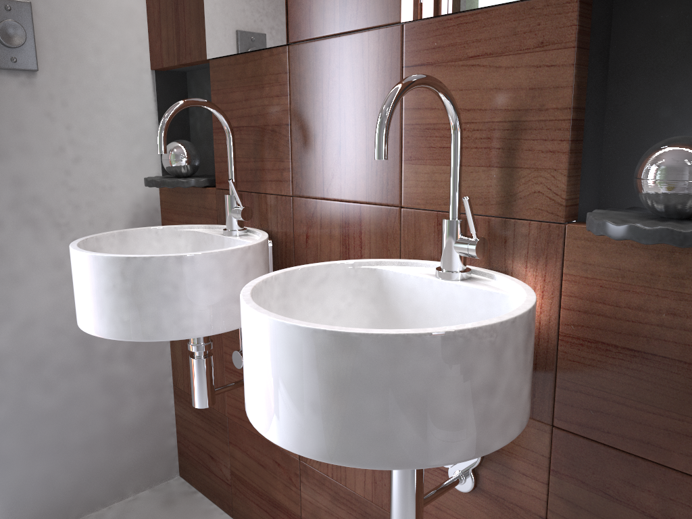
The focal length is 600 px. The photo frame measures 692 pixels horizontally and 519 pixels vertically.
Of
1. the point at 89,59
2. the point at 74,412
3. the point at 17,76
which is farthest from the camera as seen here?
the point at 74,412

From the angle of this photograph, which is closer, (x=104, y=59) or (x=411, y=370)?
(x=411, y=370)

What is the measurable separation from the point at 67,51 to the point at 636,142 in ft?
4.50

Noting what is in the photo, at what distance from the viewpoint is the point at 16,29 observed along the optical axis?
56.7 inches

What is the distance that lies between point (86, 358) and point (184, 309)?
717 millimetres

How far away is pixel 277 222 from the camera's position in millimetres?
1373

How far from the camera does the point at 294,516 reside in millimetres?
1496

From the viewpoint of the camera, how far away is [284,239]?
4.47 ft

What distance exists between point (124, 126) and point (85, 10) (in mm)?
304

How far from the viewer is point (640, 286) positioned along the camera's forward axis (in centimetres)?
81

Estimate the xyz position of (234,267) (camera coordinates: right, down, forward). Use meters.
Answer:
(-0.22, 0.02, 1.19)

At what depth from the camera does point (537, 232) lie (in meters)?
0.90

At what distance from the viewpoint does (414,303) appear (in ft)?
3.27

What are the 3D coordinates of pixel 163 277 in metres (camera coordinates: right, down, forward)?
(-0.34, 0.03, 1.12)

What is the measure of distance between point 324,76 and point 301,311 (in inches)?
19.2

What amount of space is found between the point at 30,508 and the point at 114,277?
3.06ft

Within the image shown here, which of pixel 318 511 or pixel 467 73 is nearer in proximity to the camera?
pixel 467 73

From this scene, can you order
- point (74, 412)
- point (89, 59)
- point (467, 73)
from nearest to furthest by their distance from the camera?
point (467, 73) → point (89, 59) → point (74, 412)

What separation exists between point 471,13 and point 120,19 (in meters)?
1.10

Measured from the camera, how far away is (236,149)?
1.45 m

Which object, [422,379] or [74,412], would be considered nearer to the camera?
[422,379]

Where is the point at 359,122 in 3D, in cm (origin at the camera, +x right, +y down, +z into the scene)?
(3, -26, 114)

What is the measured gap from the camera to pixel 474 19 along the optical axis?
93 cm
